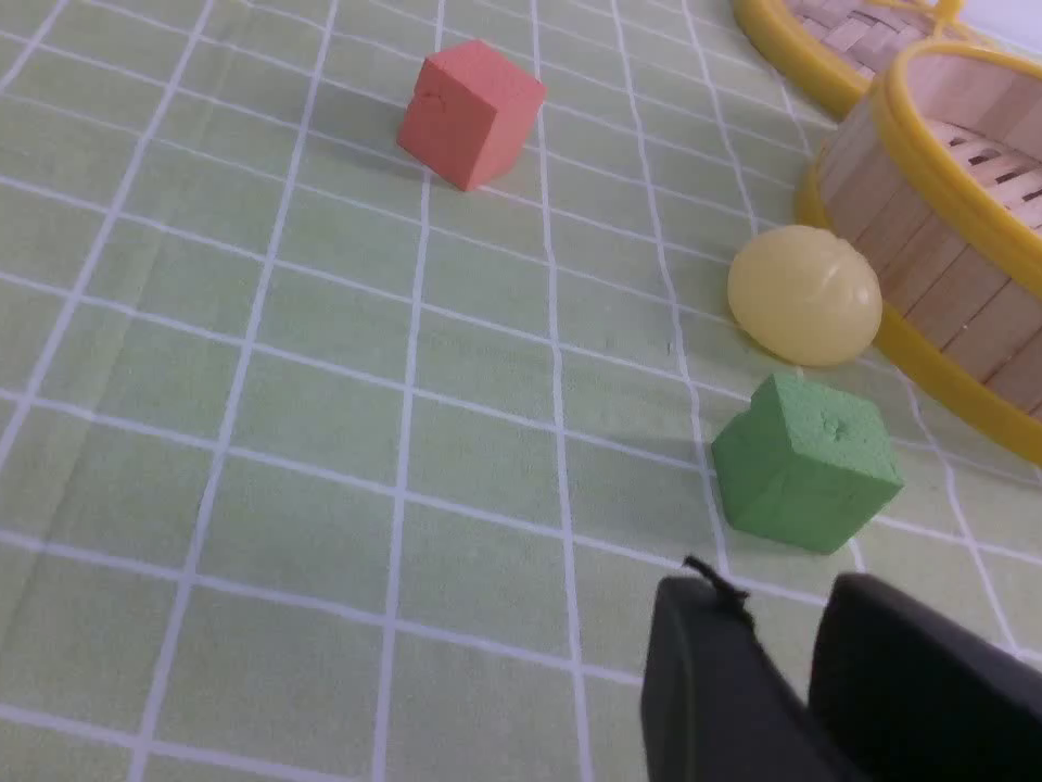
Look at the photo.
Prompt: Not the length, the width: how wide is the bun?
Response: about 55 millimeters

